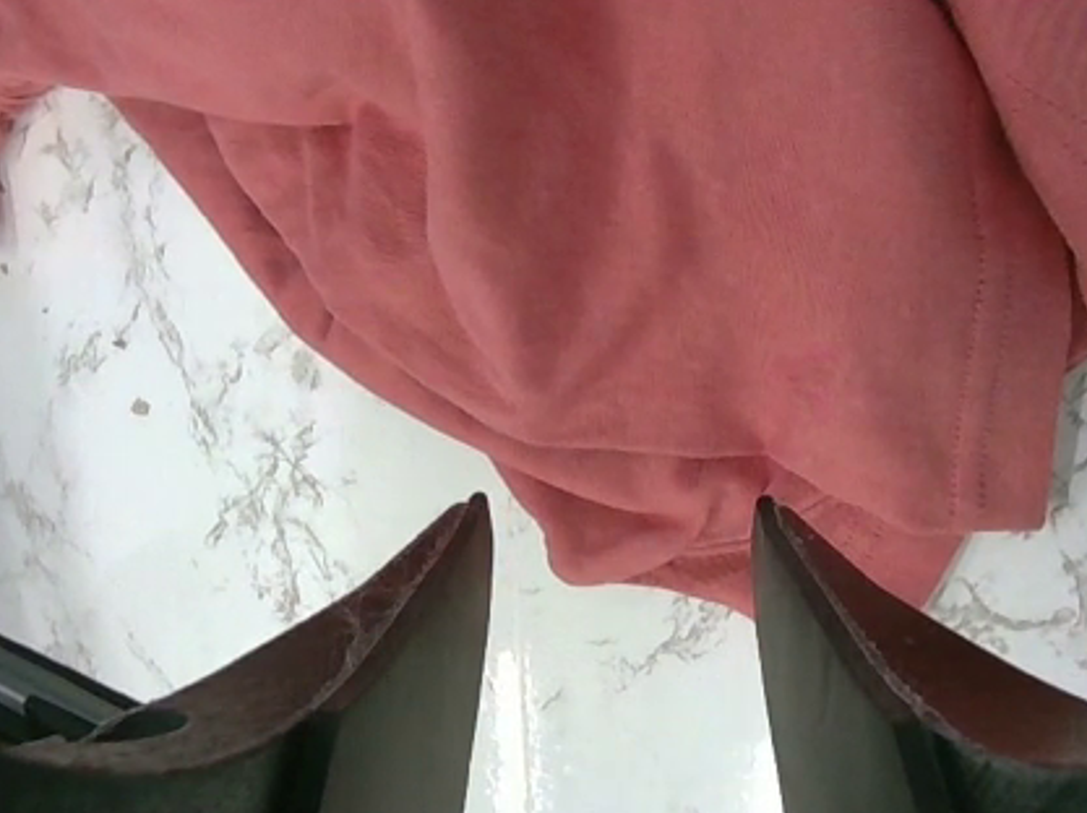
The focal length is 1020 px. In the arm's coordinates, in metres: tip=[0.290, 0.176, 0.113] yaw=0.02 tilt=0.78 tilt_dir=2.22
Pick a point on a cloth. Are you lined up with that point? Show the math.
Cloth: pixel (559, 71)
Spot straight below the gripper: (811, 399)
Offset right in the picture ≈ -0.045 m
Offset up in the picture ≈ 0.067 m
Picture right, in the arm's axes = (cos(yaw), sin(yaw)) = (cos(0.02), sin(0.02)) = (1.000, 0.020)
Picture up, in the arm's axes = (-sin(yaw), cos(yaw)) = (-0.020, 1.000)
Move = offset right × picture right + offset up × picture up = -0.045 × (1.000, 0.020) + 0.067 × (-0.020, 1.000) = (-0.046, 0.066) m
New position = tip + move = (0.290, 0.176) + (-0.046, 0.066) = (0.244, 0.242) m
Distance to move = √((-0.046)² + 0.066²) = 0.080 m
Lined up (within 0.02 m)? 0.080 ≥ 0.02, so no
